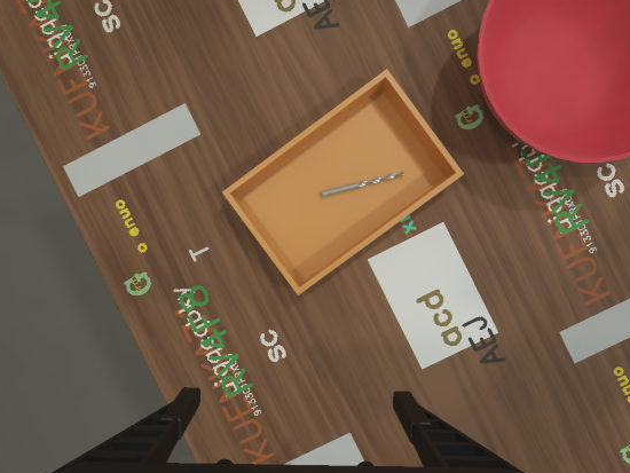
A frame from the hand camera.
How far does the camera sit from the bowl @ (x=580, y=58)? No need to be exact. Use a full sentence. The bowl @ (x=580, y=58) is at a depth of 283 mm.
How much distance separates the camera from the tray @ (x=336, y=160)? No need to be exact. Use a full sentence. In this image, the depth of the tray @ (x=336, y=160) is roughly 282 mm.
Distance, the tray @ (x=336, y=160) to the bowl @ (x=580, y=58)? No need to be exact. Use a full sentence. Measured point to point, the tray @ (x=336, y=160) and the bowl @ (x=580, y=58) are 217 mm apart.
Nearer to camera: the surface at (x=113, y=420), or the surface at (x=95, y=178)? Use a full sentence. Of the surface at (x=113, y=420) and the surface at (x=95, y=178), nearest the camera position is the surface at (x=95, y=178).
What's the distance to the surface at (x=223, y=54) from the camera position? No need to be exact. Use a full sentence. The camera sees the surface at (x=223, y=54) at a depth of 283 mm.
